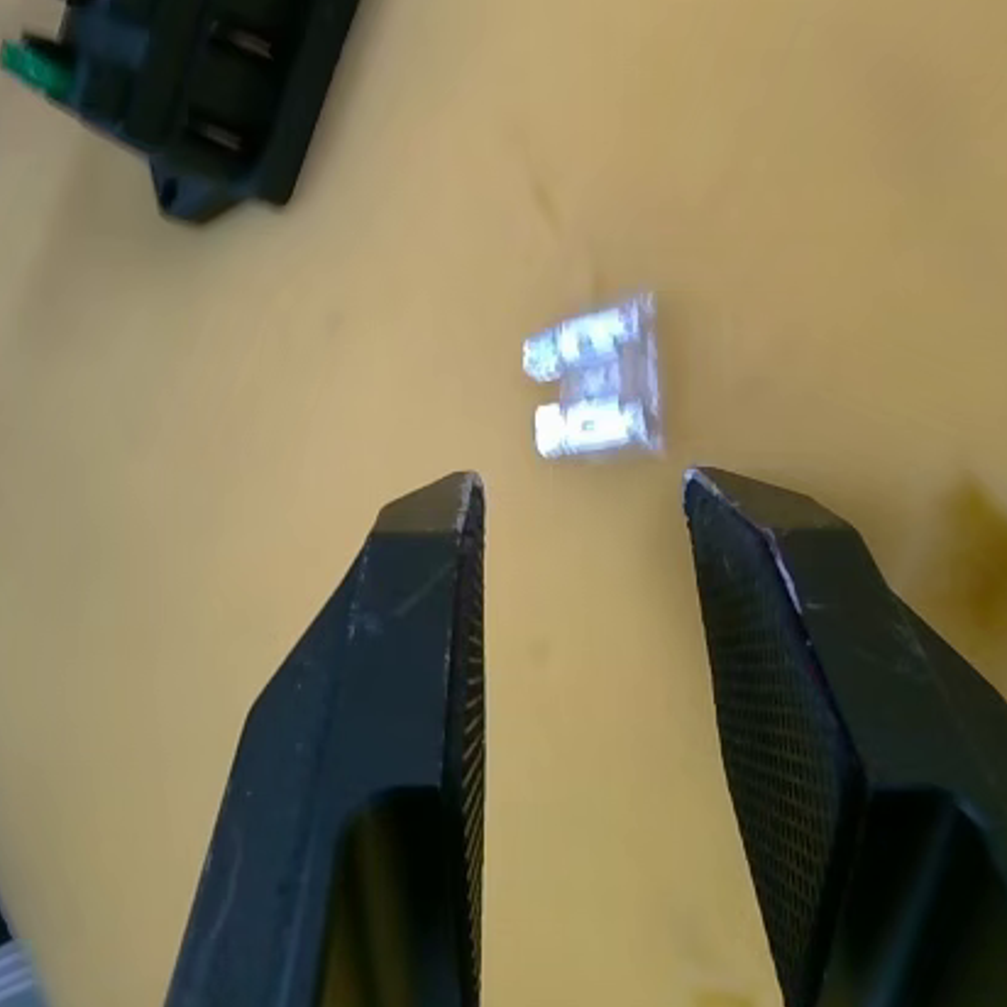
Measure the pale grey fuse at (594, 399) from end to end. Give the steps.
True size ≈ 1.8 cm
Endpoints: (588, 313), (598, 454)
Size in the image = √((598 − 588)² + (454 − 313)²) = 141 px
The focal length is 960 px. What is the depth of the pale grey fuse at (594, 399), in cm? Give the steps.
Depth = focal length × true size ÷ size in the image = 960 × 1.8 ÷ 141 = 12.3 cm
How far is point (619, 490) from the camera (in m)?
0.113
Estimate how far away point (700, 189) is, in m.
0.110
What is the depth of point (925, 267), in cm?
9.2
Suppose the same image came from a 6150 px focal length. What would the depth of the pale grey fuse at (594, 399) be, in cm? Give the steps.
Depth = focal length × true size ÷ size in the image = 6150 × 1.8 ÷ 141 = 78.5 cm
